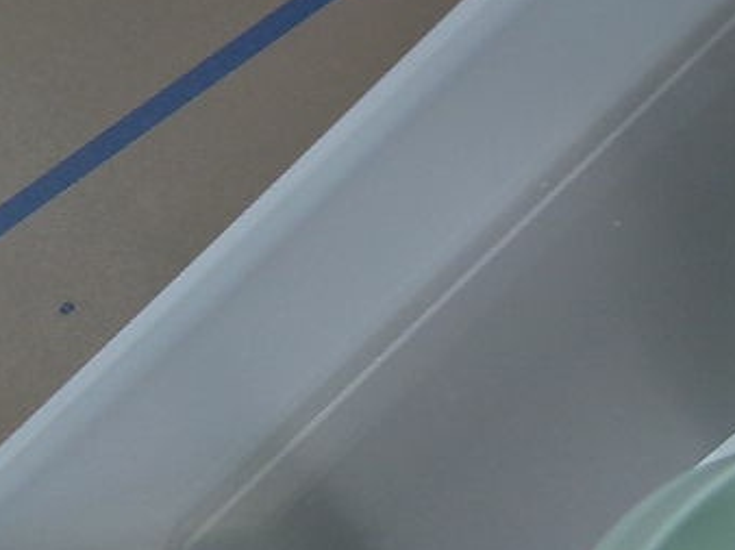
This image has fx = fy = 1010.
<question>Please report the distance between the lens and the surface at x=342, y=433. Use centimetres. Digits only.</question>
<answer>31.1</answer>
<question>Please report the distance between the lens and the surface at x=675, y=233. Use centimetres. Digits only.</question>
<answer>29.1</answer>
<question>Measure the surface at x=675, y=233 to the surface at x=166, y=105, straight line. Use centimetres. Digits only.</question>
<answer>17.7</answer>
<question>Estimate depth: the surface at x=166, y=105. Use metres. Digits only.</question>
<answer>0.354</answer>
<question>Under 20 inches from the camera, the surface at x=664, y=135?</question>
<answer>Yes</answer>
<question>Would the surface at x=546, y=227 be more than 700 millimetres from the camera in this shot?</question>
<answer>No</answer>
